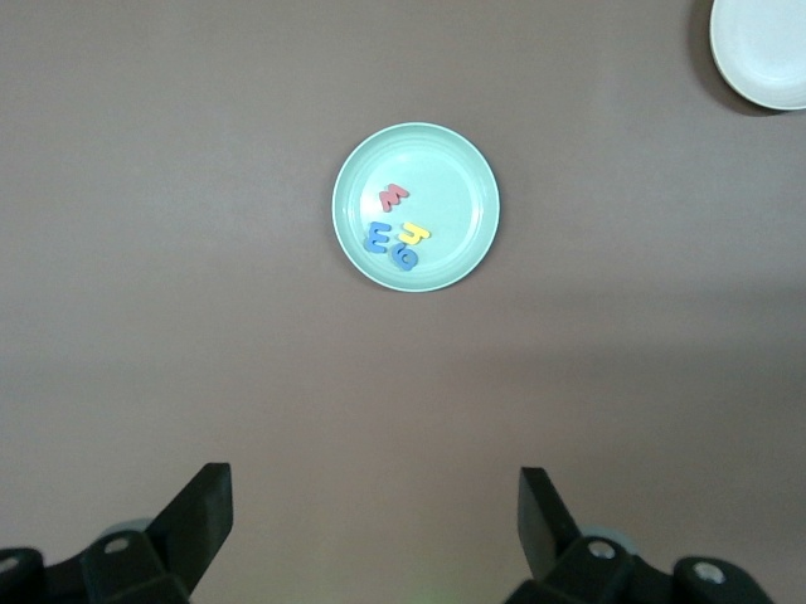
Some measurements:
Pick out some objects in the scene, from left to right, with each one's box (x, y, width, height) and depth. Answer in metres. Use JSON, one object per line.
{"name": "turquoise plate", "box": [332, 123, 168, 169], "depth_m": 0.604}
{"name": "yellow letter", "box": [398, 223, 33, 22], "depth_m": 0.606}
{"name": "white plate", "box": [710, 0, 96, 111], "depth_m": 0.571}

